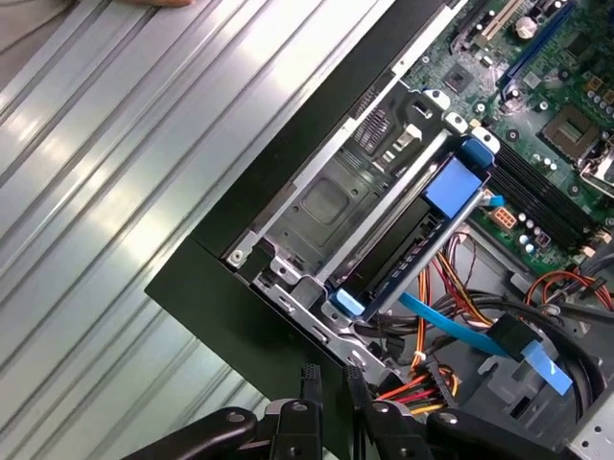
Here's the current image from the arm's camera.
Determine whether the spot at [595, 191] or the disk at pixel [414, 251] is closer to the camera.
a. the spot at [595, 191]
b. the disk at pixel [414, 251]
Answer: b. the disk at pixel [414, 251]
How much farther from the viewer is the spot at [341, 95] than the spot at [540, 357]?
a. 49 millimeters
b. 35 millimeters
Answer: b. 35 millimeters
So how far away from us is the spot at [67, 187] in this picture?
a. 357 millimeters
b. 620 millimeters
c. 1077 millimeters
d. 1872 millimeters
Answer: a. 357 millimeters
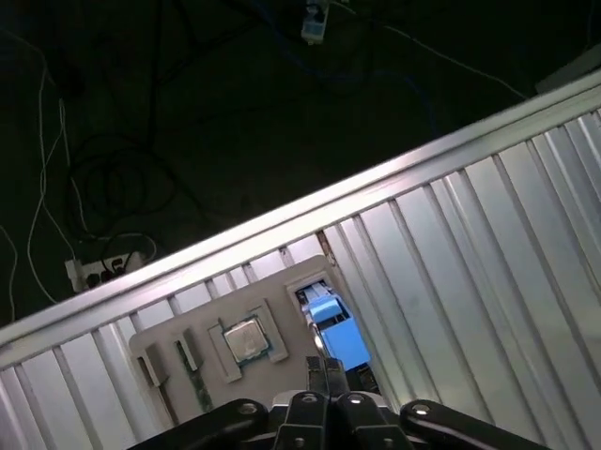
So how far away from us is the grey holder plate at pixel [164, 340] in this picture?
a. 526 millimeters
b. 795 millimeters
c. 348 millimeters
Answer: c. 348 millimeters
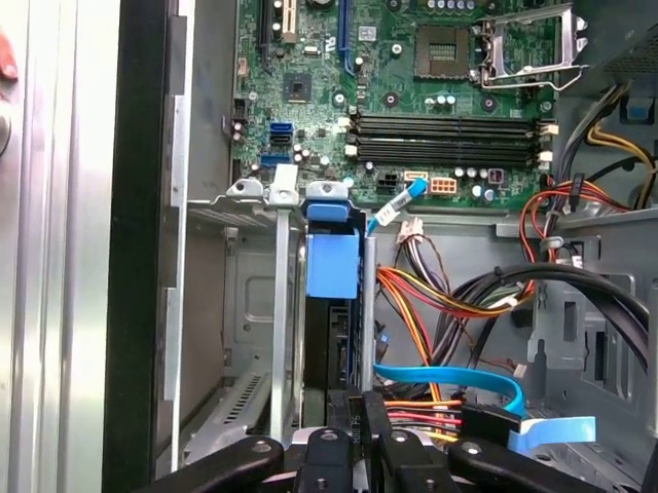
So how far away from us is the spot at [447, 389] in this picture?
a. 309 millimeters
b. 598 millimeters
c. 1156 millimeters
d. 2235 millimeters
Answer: a. 309 millimeters
